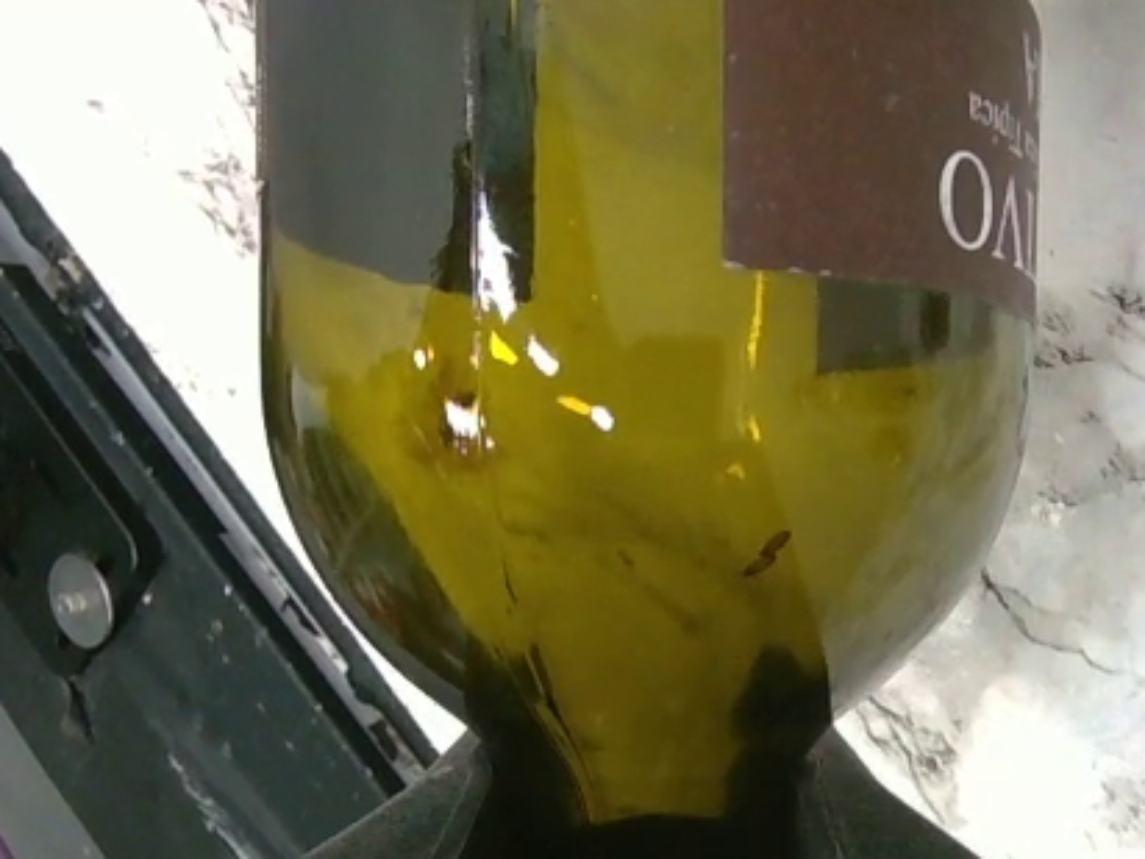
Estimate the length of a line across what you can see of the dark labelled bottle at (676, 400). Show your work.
Actual size ≈ 7.7 cm
Opposite edges: (265, 400), (1024, 400)
Apparent size = 1024 - 265 = 759 px
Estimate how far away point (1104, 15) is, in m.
0.187
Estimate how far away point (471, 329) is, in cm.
9.0
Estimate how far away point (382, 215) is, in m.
0.091
